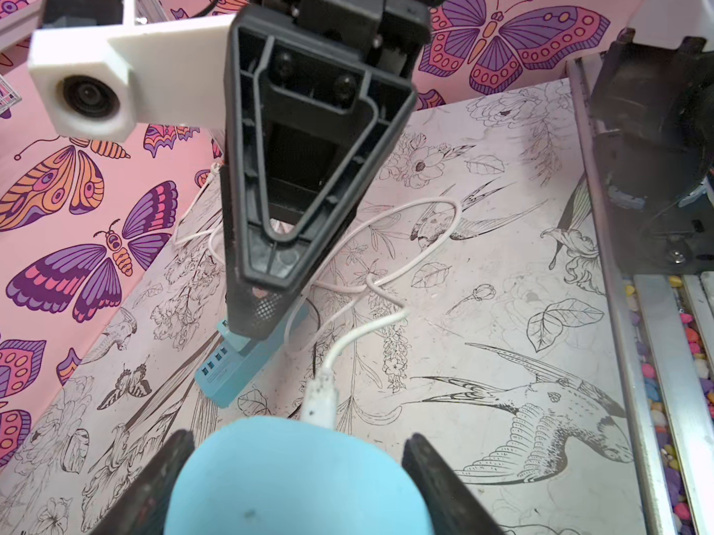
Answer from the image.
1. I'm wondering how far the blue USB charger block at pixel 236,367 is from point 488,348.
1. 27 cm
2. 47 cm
1. 27 cm
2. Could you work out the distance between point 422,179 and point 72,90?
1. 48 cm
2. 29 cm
1. 48 cm
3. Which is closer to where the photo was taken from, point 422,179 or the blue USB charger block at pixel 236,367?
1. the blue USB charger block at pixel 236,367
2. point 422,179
1. the blue USB charger block at pixel 236,367
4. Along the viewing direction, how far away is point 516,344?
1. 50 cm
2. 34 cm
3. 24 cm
2. 34 cm
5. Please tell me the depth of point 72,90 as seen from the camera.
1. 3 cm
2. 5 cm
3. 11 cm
3. 11 cm
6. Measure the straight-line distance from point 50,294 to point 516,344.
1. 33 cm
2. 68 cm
2. 68 cm
